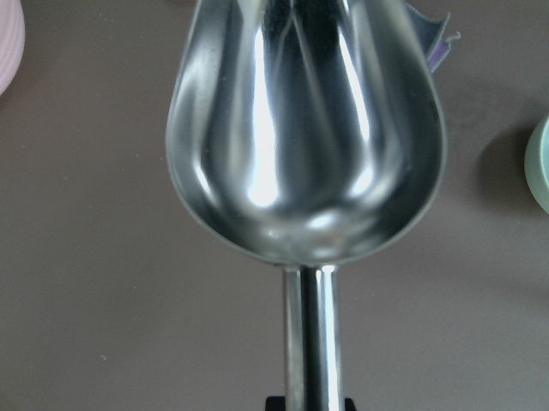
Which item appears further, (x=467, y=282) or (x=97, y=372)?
(x=467, y=282)

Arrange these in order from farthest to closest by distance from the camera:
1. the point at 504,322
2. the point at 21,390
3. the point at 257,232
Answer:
the point at 504,322, the point at 21,390, the point at 257,232

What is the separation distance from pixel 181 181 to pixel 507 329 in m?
0.355

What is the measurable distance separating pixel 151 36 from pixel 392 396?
40.8 centimetres

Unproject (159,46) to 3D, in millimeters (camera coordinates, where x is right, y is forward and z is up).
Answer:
(-114, 390, 155)

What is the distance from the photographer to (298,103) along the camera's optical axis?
0.145m

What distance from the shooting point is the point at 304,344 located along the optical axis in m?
0.102

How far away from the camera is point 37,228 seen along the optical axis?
1.180 ft

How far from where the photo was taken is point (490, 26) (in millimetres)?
408

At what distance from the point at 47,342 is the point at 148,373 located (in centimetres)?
9.3

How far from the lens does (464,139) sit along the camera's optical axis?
38.9 cm

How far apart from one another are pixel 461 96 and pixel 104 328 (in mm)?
404

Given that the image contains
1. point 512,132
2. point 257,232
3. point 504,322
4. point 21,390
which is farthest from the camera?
point 512,132

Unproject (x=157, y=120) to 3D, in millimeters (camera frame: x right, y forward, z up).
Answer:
(-113, 379, 80)

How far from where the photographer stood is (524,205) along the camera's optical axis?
0.382 meters

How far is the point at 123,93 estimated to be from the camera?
0.381m

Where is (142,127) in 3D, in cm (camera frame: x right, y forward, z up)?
(-12.6, 37.7, 7.3)

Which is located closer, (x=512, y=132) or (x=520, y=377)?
(x=520, y=377)

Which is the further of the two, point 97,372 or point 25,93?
point 25,93

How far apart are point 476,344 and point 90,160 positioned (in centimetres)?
39.4

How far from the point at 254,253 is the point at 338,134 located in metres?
0.053

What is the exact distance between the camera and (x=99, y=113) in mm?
378

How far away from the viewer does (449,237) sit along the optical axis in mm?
374
